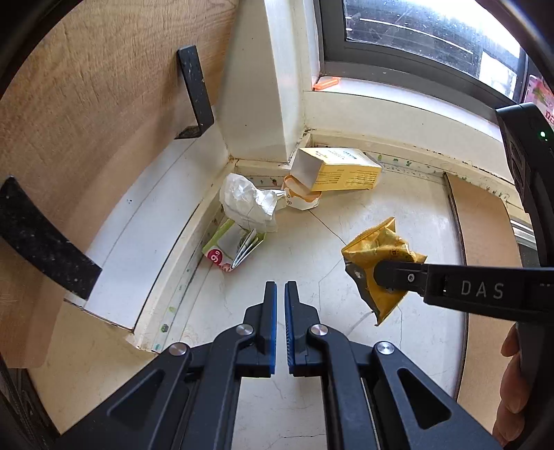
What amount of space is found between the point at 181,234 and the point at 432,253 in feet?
1.017

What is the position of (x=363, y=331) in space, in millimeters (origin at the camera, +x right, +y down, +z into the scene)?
(87, 96, 185)

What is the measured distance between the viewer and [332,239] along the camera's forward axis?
0.251 m

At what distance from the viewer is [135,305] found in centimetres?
17.3

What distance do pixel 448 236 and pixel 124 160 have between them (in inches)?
14.33

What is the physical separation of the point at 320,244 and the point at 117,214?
0.216m

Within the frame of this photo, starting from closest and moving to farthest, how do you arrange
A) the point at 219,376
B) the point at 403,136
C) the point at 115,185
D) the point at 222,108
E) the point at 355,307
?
the point at 219,376, the point at 115,185, the point at 355,307, the point at 222,108, the point at 403,136

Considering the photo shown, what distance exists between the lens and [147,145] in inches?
4.98

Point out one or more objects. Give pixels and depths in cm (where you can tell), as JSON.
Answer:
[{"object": "white ledge", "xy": [138, 235], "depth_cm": 17.0}, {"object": "paper cup", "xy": [301, 197], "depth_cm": 24.4}, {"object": "brown board", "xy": [485, 249]}, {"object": "crumpled white paper", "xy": [248, 203], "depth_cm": 22.7}, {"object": "window", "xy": [415, 37]}]

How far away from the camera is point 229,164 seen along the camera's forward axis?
29.6 cm

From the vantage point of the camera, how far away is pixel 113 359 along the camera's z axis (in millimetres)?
184

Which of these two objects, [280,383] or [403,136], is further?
[403,136]

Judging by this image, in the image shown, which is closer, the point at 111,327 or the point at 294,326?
the point at 294,326

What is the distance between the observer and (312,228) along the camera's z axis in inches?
10.37

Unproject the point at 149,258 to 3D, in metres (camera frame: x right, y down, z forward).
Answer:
(-0.128, 0.024, 0.187)

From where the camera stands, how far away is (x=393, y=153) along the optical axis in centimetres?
29.9

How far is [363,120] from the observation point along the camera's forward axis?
0.930ft

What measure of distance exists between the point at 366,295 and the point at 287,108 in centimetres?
22.7
